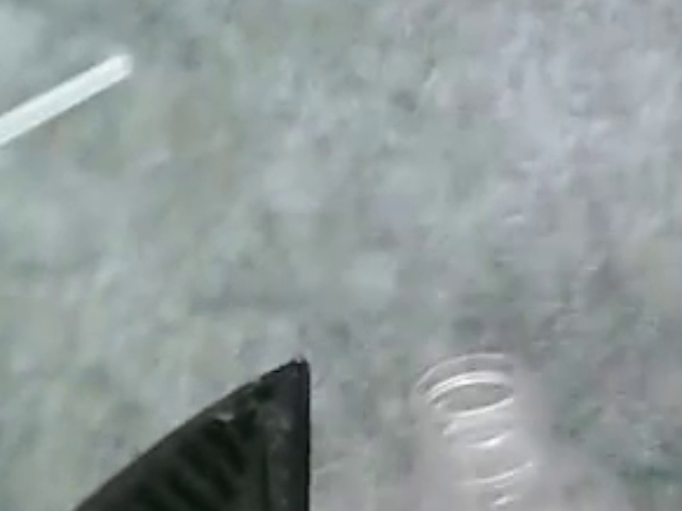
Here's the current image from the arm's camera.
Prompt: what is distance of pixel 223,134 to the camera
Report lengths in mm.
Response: 164 millimetres.

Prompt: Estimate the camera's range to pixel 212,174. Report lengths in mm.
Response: It's 166 millimetres away.

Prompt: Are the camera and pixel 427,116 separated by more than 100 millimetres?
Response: yes

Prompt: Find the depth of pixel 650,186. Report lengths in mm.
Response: 173 millimetres, roughly.

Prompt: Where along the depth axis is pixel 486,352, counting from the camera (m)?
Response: Maybe 0.179 metres.

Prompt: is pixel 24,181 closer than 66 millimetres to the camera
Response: no

